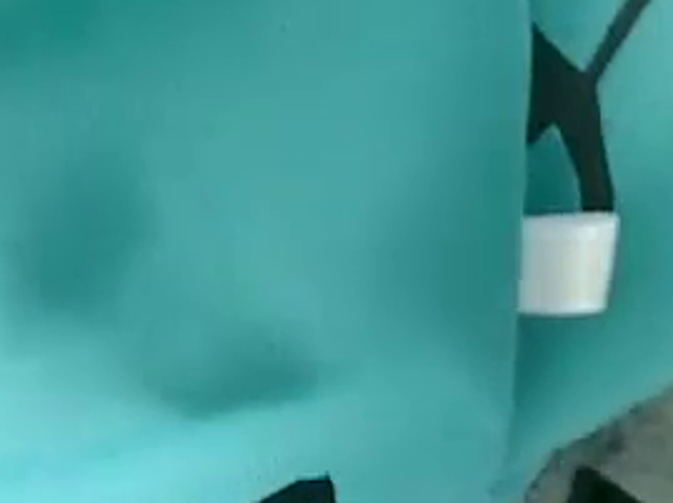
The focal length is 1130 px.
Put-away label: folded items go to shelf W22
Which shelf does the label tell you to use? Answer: The label says to use shelf W22.
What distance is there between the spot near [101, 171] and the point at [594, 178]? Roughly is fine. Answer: The distance is about 0.06 meters.
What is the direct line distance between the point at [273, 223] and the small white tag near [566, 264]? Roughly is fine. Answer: 0.04 meters
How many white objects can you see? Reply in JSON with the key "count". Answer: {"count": 1}
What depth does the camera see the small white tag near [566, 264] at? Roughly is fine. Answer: Maybe 0.15 meters.
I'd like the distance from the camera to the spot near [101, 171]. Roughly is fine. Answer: 0.14 meters from the camera.
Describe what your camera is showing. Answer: Teal, fabric-like material fills most of the view, with a small white object partly hidden behind its edge on the right, black shapes next to it, and a patch of grey surface in the lower right corner.
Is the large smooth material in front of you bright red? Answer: No, it's teal.
